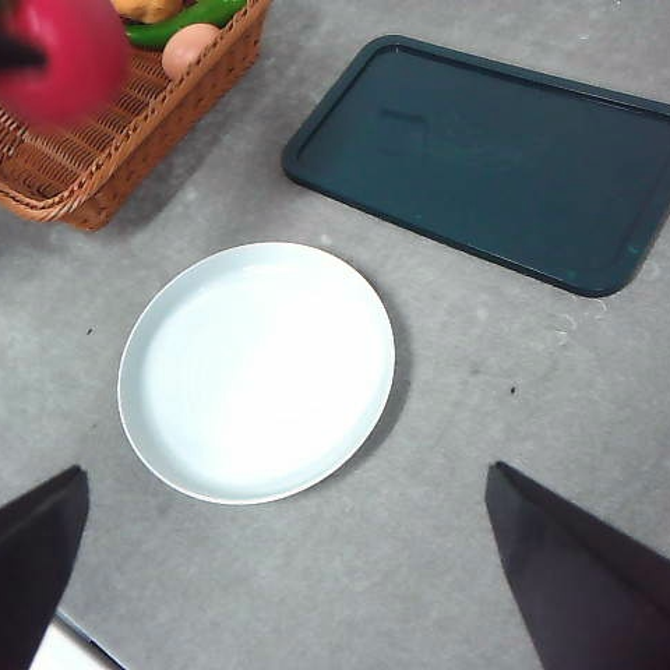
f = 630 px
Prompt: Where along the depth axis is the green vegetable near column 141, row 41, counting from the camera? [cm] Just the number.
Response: 57.2

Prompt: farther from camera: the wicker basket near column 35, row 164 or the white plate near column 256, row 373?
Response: wicker basket

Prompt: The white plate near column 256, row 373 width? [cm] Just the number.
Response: 18.3

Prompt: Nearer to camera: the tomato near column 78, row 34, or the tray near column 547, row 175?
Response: tomato

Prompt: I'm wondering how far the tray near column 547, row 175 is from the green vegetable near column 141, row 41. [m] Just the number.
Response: 0.374

